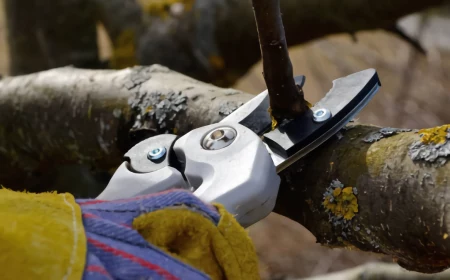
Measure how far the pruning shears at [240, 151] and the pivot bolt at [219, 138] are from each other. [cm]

Approx. 1.7 cm

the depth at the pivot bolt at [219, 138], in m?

Approx. 0.340 m

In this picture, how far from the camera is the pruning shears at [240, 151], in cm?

Approx. 32.7 cm

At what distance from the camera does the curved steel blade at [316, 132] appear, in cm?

Approx. 33.1 cm

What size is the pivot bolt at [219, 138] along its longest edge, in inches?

Approx. 0.6 in

